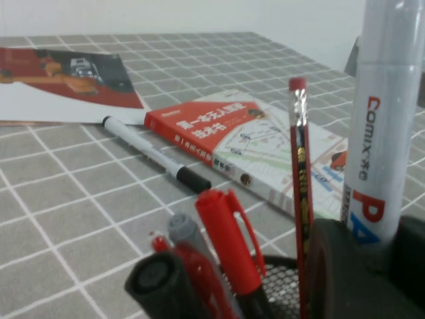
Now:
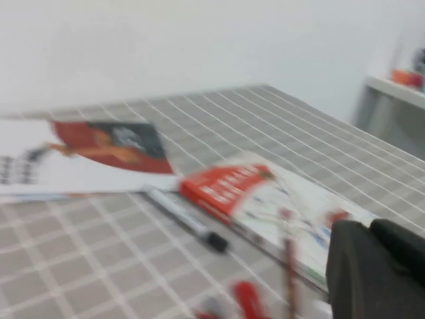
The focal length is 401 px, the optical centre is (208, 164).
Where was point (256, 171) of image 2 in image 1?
[244, 108]
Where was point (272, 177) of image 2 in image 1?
[263, 115]
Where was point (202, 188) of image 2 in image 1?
[175, 122]
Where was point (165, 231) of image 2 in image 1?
[126, 168]
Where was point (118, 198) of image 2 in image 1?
[67, 129]
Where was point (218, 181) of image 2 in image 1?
[197, 117]
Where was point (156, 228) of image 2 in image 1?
[114, 165]
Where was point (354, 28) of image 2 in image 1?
out of view
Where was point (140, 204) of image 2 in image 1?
[94, 136]
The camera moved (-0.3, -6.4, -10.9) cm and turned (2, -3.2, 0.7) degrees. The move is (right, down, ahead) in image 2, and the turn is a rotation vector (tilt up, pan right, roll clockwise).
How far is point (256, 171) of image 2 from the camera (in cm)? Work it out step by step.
Match in image 1: (244, 108)
Lens distortion: small
Without the rotation = (244, 108) rotated by (-2, 3.2, -0.7) degrees = (266, 121)
Disparity in y = 121 - 171 = -50 px
Pixels from centre = 121 - 164 = -43 px
Depth = (focal length * move down - pixels from centre * move ahead) / disparity = (401 * (-6.4) - (-43) * (-10.9)) / (-50) = (-2566.4 - 468.7) / (-50) = -3035.1 / (-50) = 60.7 cm
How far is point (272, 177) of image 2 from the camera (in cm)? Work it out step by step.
Match in image 1: (263, 115)
Lens distortion: small
Without the rotation = (263, 115) rotated by (-2, 3.2, -0.7) degrees = (285, 128)
Disparity in y = 128 - 177 = -49 px
Pixels from centre = 128 - 164 = -36 px
Depth = (focal length * move down - pixels from centre * move ahead) / disparity = (401 * (-6.4) - (-36) * (-10.9)) / (-49) = (-2566.4 - 392.4) / (-49) = -2958.8 / (-49) = 60.4 cm
